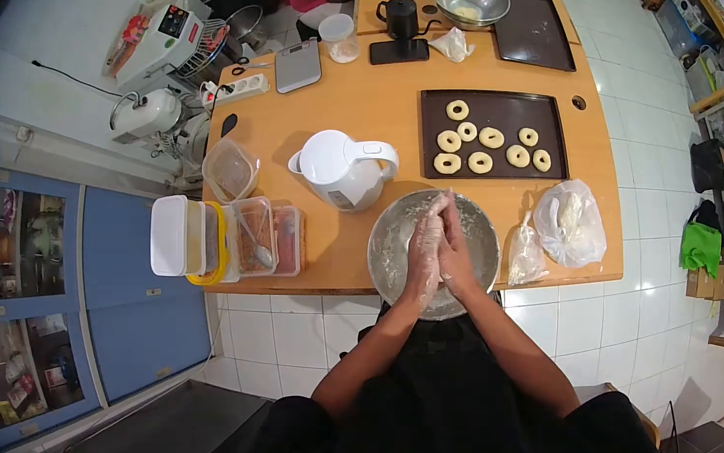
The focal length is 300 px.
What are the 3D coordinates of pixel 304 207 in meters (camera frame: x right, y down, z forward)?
(-0.145, -0.049, 0.750)

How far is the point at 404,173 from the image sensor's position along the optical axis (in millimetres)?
704

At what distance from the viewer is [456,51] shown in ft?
2.191

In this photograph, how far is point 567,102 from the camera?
2.051 feet

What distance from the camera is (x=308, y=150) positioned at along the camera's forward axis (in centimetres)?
53.8

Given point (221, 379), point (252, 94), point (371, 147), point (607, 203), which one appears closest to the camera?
point (371, 147)

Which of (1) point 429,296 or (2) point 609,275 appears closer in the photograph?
(1) point 429,296

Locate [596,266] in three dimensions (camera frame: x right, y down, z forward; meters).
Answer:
(0.590, 0.095, 0.587)

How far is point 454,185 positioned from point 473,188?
4.7 centimetres

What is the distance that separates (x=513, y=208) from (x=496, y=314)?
0.360 metres

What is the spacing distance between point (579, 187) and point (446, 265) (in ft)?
1.536

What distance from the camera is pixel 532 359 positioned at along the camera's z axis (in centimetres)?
34.2

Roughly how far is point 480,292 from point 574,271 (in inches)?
15.98

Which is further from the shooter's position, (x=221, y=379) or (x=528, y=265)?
(x=221, y=379)

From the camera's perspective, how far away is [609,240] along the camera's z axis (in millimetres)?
576

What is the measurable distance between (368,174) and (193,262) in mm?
411

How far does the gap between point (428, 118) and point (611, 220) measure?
548mm

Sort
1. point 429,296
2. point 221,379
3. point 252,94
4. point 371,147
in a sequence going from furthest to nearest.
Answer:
point 221,379
point 252,94
point 371,147
point 429,296

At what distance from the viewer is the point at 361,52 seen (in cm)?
74.9

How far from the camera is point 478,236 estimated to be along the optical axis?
0.616 meters

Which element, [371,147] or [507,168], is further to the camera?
[507,168]

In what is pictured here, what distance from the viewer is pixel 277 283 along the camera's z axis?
2.419ft

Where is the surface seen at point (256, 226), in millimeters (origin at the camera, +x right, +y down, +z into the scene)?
(-244, -2, 661)
